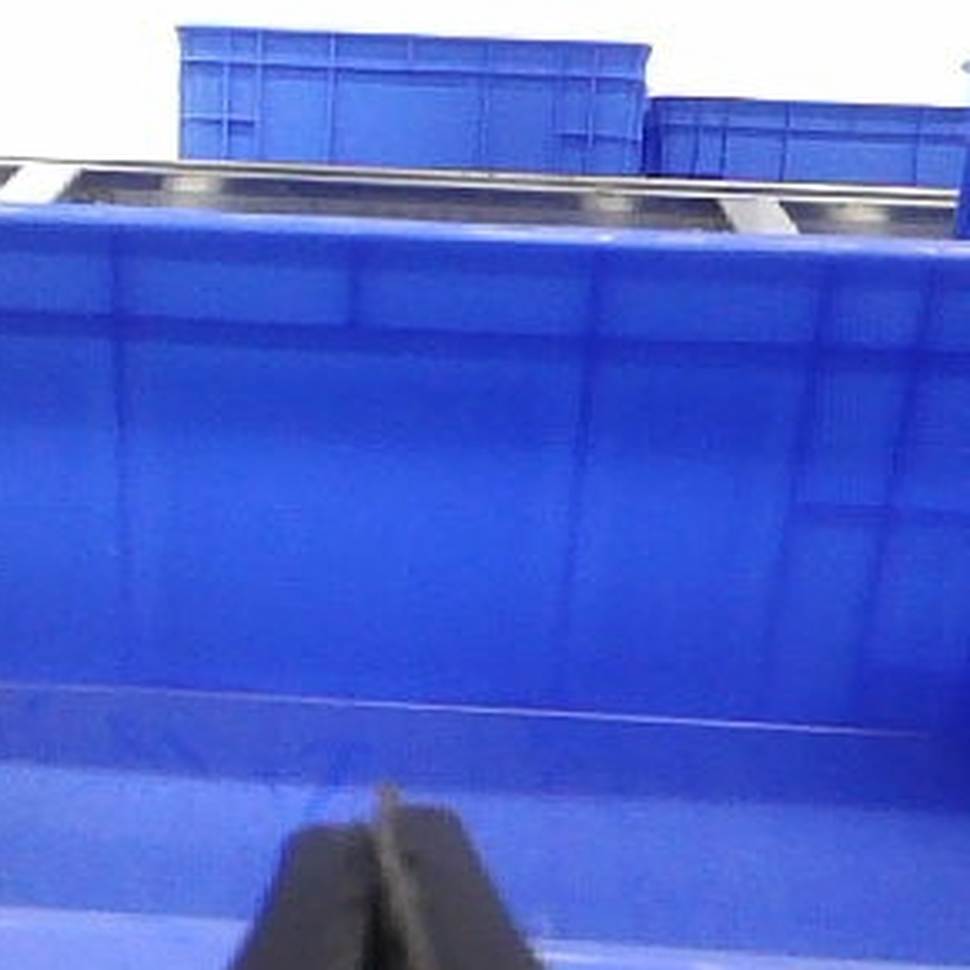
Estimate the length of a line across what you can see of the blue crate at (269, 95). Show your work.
Actual size ~ 41.8 cm
Edge pixels: (183, 92), (641, 110)
Apparent size = sqrt((641 - 183)**2 + (110 - 92)**2) = 458 px
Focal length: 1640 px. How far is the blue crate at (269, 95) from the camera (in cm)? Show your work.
Depth = focal length * actual size / apparent size = 1640 * 41.8 / 458 = 149.7 cm
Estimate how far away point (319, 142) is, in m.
1.516
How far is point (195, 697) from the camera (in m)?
0.533
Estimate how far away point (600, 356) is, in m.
0.481
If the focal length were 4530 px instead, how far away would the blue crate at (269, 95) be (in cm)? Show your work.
Depth = focal length * actual size / apparent size = 4530 * 41.8 / 458 = 413.4 cm
